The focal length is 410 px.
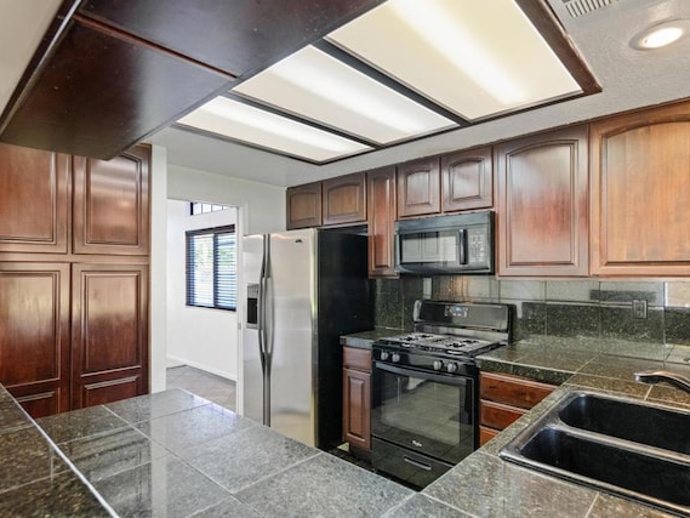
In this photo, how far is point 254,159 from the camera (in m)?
2.96

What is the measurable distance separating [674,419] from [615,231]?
1.06 m

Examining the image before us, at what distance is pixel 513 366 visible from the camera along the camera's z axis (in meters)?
2.17

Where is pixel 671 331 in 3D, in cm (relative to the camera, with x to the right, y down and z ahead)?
(175, 39, 223)

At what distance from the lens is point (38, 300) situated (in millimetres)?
2197

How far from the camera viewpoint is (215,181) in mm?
3467

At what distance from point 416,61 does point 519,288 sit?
1805 mm

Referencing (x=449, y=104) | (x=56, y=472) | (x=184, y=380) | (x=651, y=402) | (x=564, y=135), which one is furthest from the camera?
(x=184, y=380)

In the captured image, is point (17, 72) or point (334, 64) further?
point (334, 64)

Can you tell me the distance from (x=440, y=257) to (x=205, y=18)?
2.34m

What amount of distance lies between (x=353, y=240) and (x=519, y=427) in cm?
218

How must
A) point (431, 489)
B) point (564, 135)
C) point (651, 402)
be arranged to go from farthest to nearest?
point (564, 135), point (651, 402), point (431, 489)

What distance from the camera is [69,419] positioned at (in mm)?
1367

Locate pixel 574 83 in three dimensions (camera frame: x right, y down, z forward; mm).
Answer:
(977, -751, 1763)

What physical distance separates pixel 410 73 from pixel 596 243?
1.41 m

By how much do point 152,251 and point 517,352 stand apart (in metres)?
2.40

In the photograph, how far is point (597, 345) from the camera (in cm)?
245

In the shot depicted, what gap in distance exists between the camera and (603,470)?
1308mm

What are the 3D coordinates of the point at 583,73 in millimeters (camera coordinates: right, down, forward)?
(956, -743, 1655)

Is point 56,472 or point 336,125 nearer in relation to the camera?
point 56,472

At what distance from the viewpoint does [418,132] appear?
2.40 metres

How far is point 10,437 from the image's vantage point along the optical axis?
0.97m

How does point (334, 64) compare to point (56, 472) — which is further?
point (334, 64)
